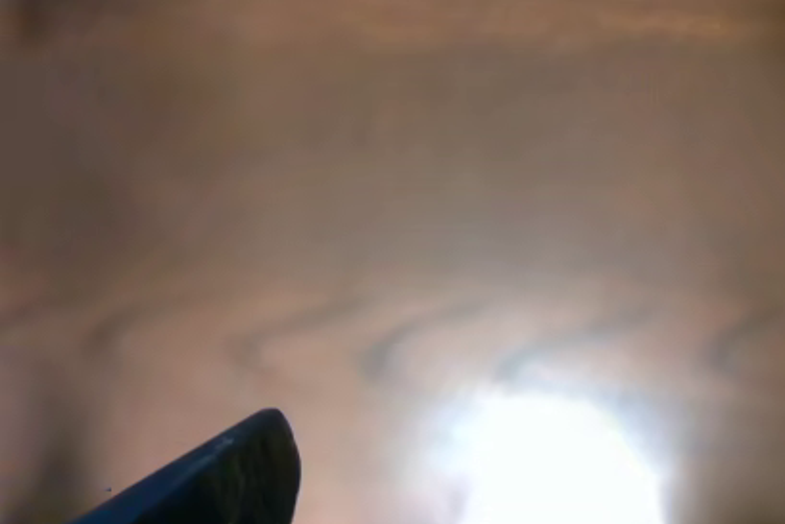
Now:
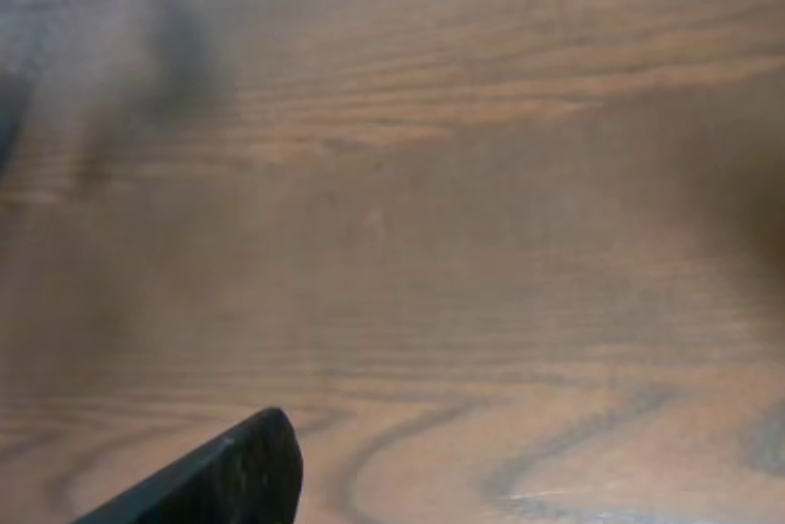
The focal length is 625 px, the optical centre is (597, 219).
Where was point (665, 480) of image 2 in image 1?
[636, 373]
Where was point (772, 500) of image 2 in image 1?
[713, 391]
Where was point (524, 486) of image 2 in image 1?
[527, 369]
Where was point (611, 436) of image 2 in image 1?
[598, 338]
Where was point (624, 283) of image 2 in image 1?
[617, 217]
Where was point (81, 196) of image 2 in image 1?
[25, 43]
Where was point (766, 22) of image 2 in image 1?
out of view
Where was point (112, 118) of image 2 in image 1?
out of view
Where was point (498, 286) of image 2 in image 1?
[505, 206]
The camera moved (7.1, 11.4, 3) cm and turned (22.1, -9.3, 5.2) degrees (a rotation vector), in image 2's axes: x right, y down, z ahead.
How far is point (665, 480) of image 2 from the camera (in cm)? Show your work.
Match in image 1: (636, 373)
Lens distortion: small
With the camera's turn undone = (636, 373) rotated by (-22.1, 9.3, -5.2) degrees = (790, 671)
Disparity in y = 671 - 480 = 191 px
Pixels from centre = 671 - 219 = 452 px
Depth = (focal length × move down - pixels from centre × move ahead) / disparity = (625 × 11.4 - 452 × 3) / 191 = (7125 - 1356) / 191 = 5769 / 191 = 30.2 cm
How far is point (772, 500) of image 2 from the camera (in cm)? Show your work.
Match in image 1: (713, 391)
Lens distortion: small
With the camera's turn undone = (713, 391) rotated by (-22.1, 9.3, -5.2) degrees = (895, 697)
Disparity in y = 697 - 500 = 197 px
Pixels from centre = 697 - 219 = 478 px
Depth = (focal length × move down - pixels from centre × move ahead) / disparity = (625 × 11.4 - 478 × 3) / 197 = (7125 - 1434) / 197 = 5691 / 197 = 28.9 cm
